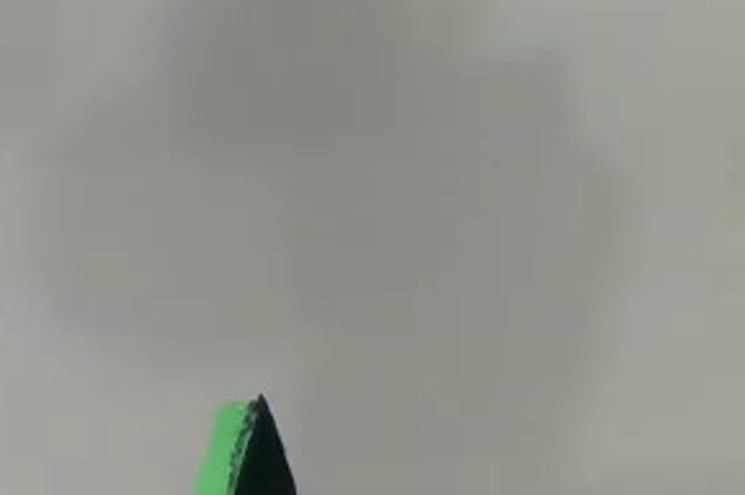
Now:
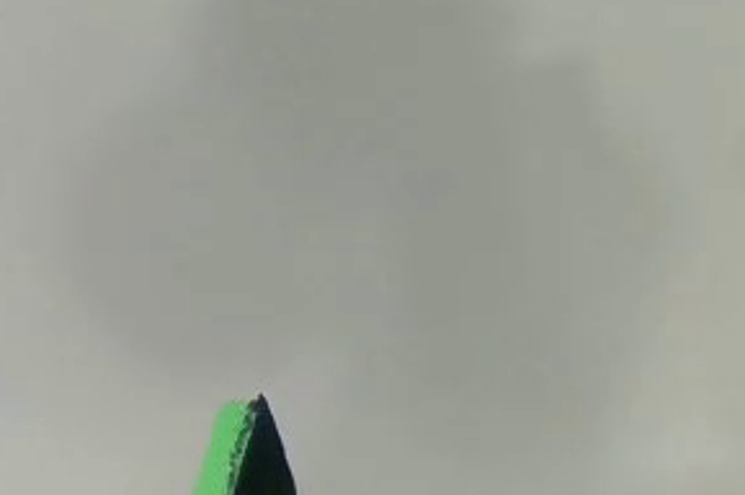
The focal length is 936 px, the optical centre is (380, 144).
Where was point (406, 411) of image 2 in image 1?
[413, 399]
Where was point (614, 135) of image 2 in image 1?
[620, 130]
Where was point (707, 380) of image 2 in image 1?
[706, 369]
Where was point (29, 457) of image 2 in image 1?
[40, 447]
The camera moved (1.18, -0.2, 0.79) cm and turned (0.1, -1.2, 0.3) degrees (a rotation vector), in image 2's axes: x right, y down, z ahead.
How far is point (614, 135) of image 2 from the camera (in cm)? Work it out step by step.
In image 1: (620, 130)
Lens distortion: small
Corrected for the turn = (620, 130) rotated by (-0.1, 1.2, -0.3) degrees = (641, 130)
Parallax in x = 641 - 614 = 27 px
Pixels from centre = 641 - 380 = 261 px
Depth = (focal length * move right - pixels from centre * move ahead) / parallax = (936 * 1.18 - 261 * 0.79) / 27 = (1104.48 - 206.19) / 27 = 898.29 / 27 = 33.3 cm
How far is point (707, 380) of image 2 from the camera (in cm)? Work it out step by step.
In image 1: (706, 369)
Lens distortion: too large to triangulate
Estimated depth ~ 36.4 cm
